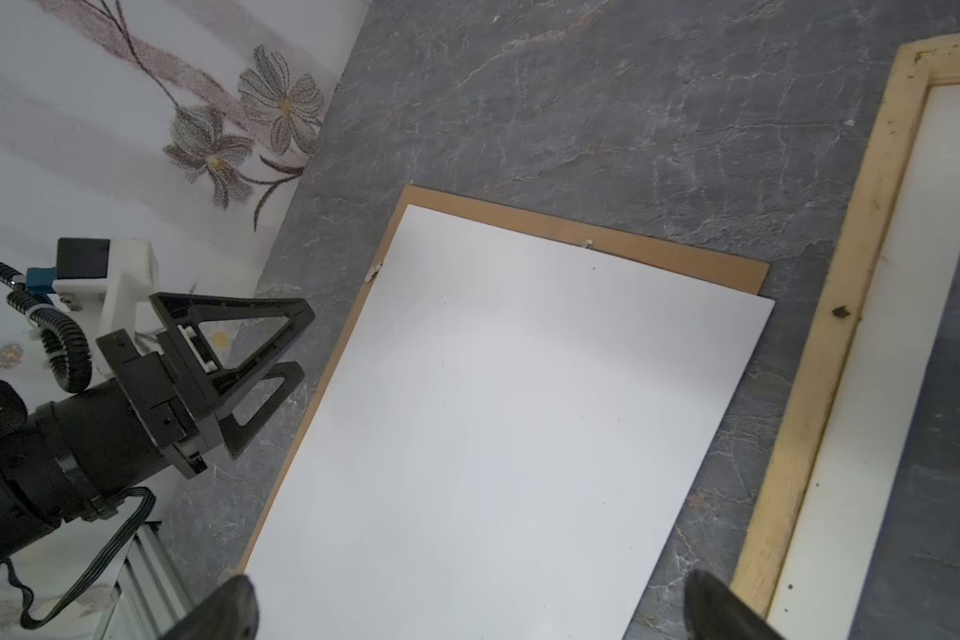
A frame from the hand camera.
The white windowed mat board @ 503,446 sideways from the fingers: how far? 1.0in right
What is the depth gap between the gripper fingertips and the white windowed mat board @ 503,446, along the approach direction only? 6.6in
